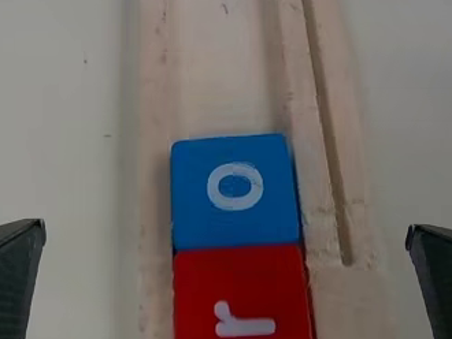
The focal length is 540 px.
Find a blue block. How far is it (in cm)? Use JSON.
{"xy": [233, 183], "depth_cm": 14.8}
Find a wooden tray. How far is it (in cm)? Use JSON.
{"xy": [245, 48], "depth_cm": 18.5}
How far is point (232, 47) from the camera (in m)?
0.19
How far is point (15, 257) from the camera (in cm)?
8.5
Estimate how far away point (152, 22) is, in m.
0.19
